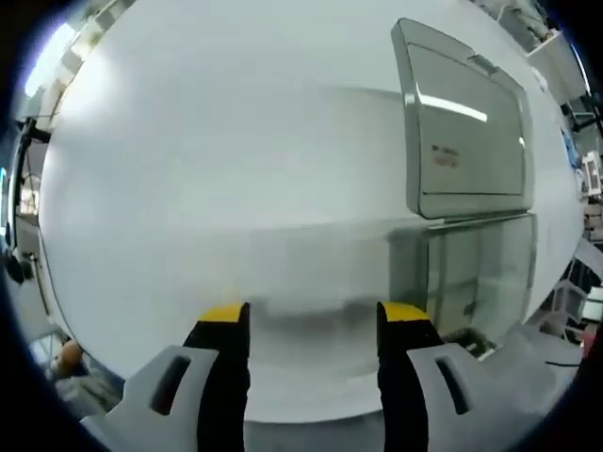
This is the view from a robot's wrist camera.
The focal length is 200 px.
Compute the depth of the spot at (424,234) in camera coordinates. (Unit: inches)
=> 5.2 inches
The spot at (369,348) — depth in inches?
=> 5.0 inches
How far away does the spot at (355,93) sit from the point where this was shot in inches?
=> 5.3 inches
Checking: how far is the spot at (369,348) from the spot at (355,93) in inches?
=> 8.0 inches
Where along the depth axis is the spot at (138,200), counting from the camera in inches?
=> 4.8 inches
